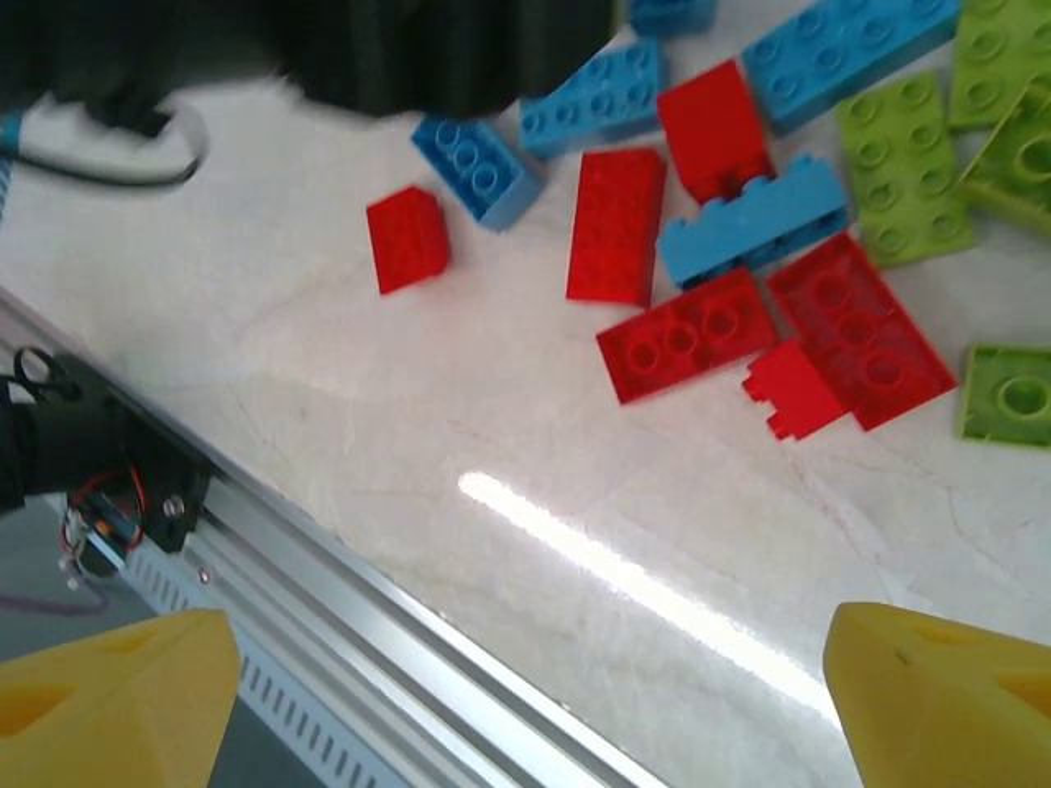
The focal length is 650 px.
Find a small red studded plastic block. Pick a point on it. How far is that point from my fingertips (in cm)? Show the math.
Where the fingertips would meet: at (528, 639), depth ~ 9.3 cm
Small red studded plastic block: at (716, 324), depth ~ 24.4 cm
Forward = object depth - fingertip depth = 24.4 - 9.3 = 15.1 cm
Right of the fingertips ~ 7.4 cm
Down from the fingertips ~ -6.2 cm
Straight-line distance = sqrt(forward**2 + right**2 + down**2) = sqrt(15.1**2 + 7.4**2 + (-6.2)**2) = 17.9 cm
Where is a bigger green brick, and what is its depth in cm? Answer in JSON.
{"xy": [1005, 33], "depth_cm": 21.1}
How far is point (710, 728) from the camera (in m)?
0.262
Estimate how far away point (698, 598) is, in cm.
26.5
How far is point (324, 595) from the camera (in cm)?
36.7
